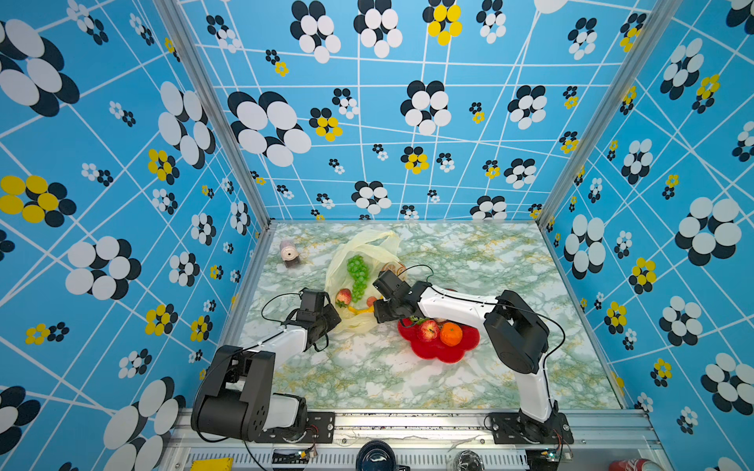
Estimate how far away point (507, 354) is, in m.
0.524
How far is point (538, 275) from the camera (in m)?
1.057
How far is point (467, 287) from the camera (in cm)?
102.4
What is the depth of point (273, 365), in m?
0.477
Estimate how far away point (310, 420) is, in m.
0.757
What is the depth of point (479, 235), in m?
1.181
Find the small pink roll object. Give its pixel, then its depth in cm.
(288, 250), 102.2 cm
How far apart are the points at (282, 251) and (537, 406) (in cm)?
85.5
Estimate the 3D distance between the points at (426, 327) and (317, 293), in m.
0.343
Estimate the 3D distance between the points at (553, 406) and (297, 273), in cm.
85.4
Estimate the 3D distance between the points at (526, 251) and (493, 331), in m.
0.726
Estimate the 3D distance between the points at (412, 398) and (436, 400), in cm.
6.8
